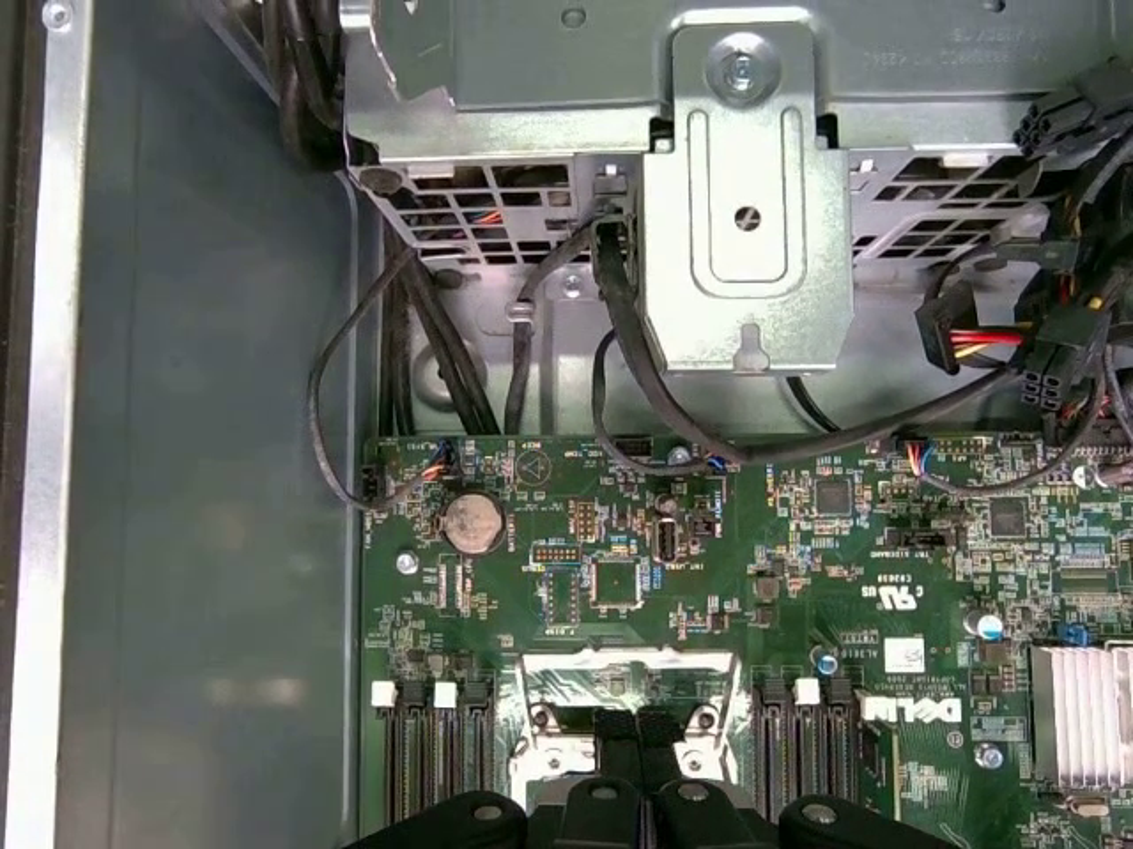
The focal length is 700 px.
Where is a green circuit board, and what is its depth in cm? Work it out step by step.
Position in the image: (776, 566)
Edge pixels: (364, 634), (1028, 648)
Size in pixels = √((1028 − 364)² + (648 − 634)²) = 664 px
Physical size ≈ 22.5 cm
Distance = focal length × physical size / size in pixels = 700 × 22.5 / 664 = 23.7 cm
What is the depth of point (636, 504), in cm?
24.1
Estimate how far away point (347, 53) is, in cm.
17.2
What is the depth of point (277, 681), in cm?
18.7
